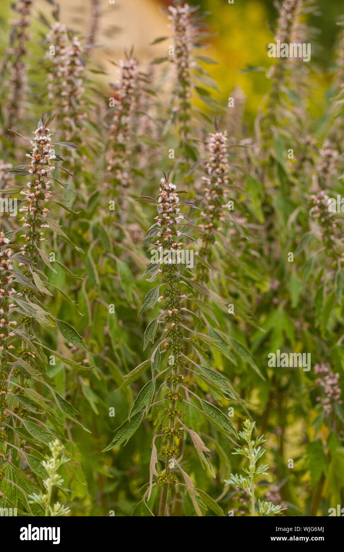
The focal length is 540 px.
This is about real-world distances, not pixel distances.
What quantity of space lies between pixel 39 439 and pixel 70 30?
1.59 metres

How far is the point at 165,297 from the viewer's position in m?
1.41

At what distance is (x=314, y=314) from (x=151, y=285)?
911mm

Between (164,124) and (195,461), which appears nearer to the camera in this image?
(195,461)

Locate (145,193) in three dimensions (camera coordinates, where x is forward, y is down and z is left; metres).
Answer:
(2.96, -0.45, 0.14)

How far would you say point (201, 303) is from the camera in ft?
4.68

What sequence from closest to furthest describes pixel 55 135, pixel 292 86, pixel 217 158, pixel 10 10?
pixel 217 158
pixel 55 135
pixel 292 86
pixel 10 10

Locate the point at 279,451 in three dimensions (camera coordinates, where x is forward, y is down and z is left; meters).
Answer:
(2.88, 0.94, -0.58)

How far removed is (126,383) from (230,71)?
9012mm

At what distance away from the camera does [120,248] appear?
225 cm

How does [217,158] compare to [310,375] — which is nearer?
[217,158]

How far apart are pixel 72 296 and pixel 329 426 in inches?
47.0

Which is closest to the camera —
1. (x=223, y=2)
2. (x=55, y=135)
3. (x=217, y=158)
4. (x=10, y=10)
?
(x=217, y=158)

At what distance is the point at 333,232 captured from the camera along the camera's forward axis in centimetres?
206

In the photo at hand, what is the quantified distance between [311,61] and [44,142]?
261 cm

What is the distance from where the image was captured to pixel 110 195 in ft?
7.33

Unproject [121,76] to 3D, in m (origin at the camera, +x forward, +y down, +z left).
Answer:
(2.13, -0.79, 0.20)

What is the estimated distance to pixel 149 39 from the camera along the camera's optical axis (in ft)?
45.3

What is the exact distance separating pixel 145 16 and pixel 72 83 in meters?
15.0

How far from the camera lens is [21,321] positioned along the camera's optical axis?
59.9 inches

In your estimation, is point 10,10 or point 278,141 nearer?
point 278,141

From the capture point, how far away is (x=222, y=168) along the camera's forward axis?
180 cm
